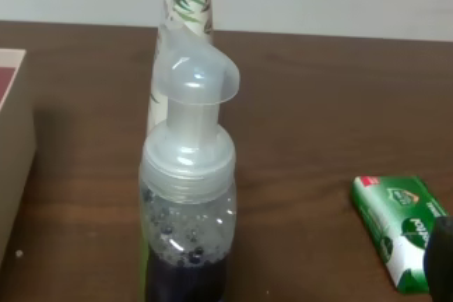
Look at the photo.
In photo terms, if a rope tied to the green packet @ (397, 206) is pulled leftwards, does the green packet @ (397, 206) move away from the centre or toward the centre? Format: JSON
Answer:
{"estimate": "toward the centre"}
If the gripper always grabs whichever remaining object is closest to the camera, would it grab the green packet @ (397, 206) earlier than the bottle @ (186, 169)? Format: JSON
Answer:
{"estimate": "no"}
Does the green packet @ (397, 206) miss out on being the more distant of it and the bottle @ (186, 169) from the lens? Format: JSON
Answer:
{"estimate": "no"}
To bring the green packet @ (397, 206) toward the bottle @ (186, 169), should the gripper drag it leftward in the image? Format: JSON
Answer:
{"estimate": "yes"}
